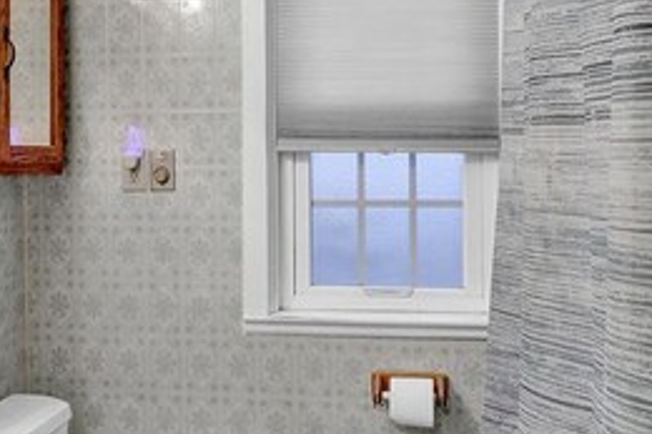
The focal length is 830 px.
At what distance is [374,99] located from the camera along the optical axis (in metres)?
2.27

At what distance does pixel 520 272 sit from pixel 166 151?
131cm

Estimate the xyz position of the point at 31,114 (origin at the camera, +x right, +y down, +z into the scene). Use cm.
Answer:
(-74, -26, 208)

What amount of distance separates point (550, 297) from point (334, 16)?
141 cm

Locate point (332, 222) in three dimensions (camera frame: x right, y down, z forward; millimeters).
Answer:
(17, 13, 2421)

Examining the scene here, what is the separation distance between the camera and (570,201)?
1.02m

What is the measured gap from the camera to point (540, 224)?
1.10 metres

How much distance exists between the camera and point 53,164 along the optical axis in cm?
221

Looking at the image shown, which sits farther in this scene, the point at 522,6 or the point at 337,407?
the point at 337,407

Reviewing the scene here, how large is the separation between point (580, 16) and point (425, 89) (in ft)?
4.26

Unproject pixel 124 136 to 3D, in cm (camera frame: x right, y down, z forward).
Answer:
(-56, -22, 231)

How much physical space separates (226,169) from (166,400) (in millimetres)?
665

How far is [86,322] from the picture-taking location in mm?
2344

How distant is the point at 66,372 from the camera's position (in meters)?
2.35

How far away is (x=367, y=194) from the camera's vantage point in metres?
2.40

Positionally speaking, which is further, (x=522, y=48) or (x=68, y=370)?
(x=68, y=370)

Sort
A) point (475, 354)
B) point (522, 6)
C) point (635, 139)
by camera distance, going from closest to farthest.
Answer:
point (635, 139), point (522, 6), point (475, 354)

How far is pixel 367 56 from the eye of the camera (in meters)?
2.27

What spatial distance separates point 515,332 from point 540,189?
0.28 meters

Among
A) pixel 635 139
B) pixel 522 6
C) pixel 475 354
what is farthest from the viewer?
pixel 475 354

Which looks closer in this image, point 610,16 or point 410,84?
point 610,16

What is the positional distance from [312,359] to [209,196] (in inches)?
20.7

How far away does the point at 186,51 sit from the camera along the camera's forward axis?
2285 mm
